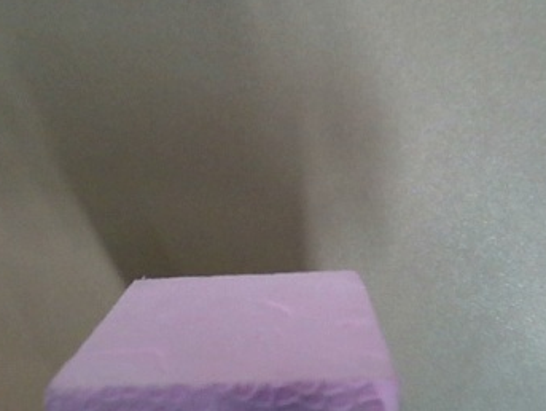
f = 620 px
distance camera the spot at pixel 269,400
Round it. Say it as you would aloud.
Ten centimetres.
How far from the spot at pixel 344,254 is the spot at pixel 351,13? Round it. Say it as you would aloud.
Eight centimetres.
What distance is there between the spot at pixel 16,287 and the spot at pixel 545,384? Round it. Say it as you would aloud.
Nineteen centimetres.
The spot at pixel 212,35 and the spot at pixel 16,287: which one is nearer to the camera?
The spot at pixel 212,35.
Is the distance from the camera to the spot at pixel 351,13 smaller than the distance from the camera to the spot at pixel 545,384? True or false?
True.
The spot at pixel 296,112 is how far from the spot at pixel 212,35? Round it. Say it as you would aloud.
Three centimetres.
